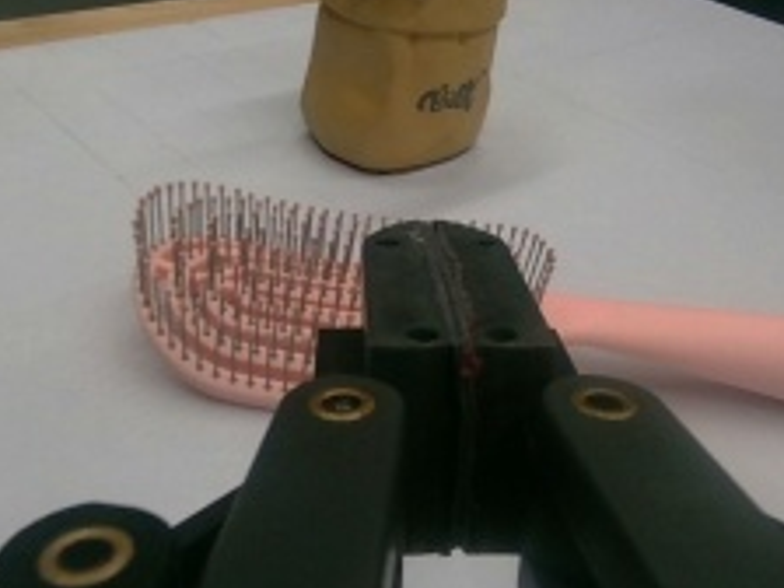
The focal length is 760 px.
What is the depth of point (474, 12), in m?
0.30
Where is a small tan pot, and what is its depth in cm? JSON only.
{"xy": [397, 96], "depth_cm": 30.4}
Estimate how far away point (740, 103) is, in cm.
44.6
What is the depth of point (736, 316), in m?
0.23
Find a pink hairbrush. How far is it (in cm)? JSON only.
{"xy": [246, 257], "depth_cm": 23.9}
